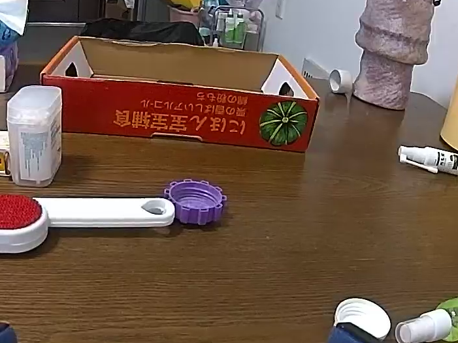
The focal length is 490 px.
1. If this photo were flipped left to right, which half would the part of the red cardboard box @ (x=127, y=89) appear in, right or left?
Right.
2. If something struck the red cardboard box @ (x=127, y=89) on its left as seen in the photo, would the red cardboard box @ (x=127, y=89) move toward the middle or the edge of the frame?
The middle.
3. Would rotating the camera to the left push the tall white container @ (x=32, y=112) further from the centre of view?
No.
